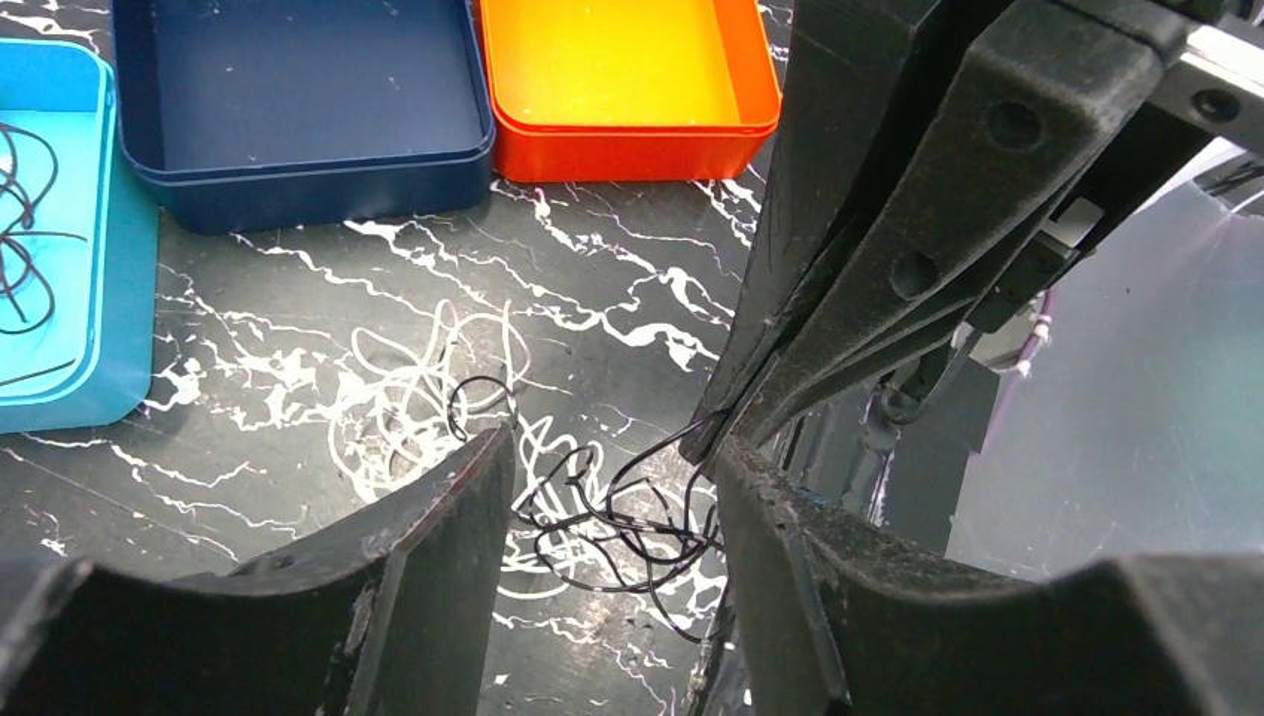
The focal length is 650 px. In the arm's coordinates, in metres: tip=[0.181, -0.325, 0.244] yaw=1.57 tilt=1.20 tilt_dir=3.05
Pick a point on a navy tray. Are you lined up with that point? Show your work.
Navy tray: at (304, 111)
Where the gripper would land if it went straight down: (518, 518)
Gap right in the picture: about -0.145 m
Gap up in the picture: about 0.241 m
Picture right, in the arm's axes = (cos(yaw), sin(yaw)) = (cos(1.57), sin(1.57)) = (0.001, 1.000)
Picture up, in the arm's axes = (-sin(yaw), cos(yaw)) = (-1.000, 0.001)
Move = gap right * picture right + gap up * picture up = -0.145 * (0.001, 1.000) + 0.241 * (-1.000, 0.001) = (-0.241, -0.145) m
Target = tip + move = (0.181, -0.325) + (-0.241, -0.145) = (-0.060, -0.470) m
Distance to move = sqrt((-0.241)^2 + (-0.145)^2) = 0.281 m
Lined up (within 0.02 m)? 0.281 >= 0.02, so no
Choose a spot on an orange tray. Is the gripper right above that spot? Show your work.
Orange tray: at (634, 81)
Where the gripper would land if it went straight down: (518, 518)
Gap right in the picture: about 0.065 m
Gap up in the picture: about 0.303 m
Picture right, in the arm's axes = (cos(yaw), sin(yaw)) = (cos(1.57), sin(1.57)) = (0.001, 1.000)
Picture up, in the arm's axes = (-sin(yaw), cos(yaw)) = (-1.000, 0.001)
Move = gap right * picture right + gap up * picture up = 0.065 * (0.001, 1.000) + 0.303 * (-1.000, 0.001) = (-0.303, 0.065) m
Target = tip + move = (0.181, -0.325) + (-0.303, 0.065) = (-0.122, -0.260) m
Distance to move = sqrt((-0.303)^2 + 0.065^2) = 0.310 m
Lined up (within 0.02 m)? 0.310 >= 0.02, so no
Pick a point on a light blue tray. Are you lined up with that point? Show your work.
Light blue tray: at (76, 372)
Where the gripper would land if it went straight down: (518, 518)
Gap right in the picture: about -0.201 m
Gap up in the picture: about 0.053 m
Picture right, in the arm's axes = (cos(yaw), sin(yaw)) = (cos(1.57), sin(1.57)) = (0.001, 1.000)
Picture up, in the arm's axes = (-sin(yaw), cos(yaw)) = (-1.000, 0.001)
Move = gap right * picture right + gap up * picture up = -0.201 * (0.001, 1.000) + 0.053 * (-1.000, 0.001) = (-0.053, -0.201) m
Target = tip + move = (0.181, -0.325) + (-0.053, -0.201) = (0.128, -0.526) m
Distance to move = sqrt((-0.053)^2 + (-0.201)^2) = 0.208 m
Lined up (within 0.02 m)? 0.208 >= 0.02, so no
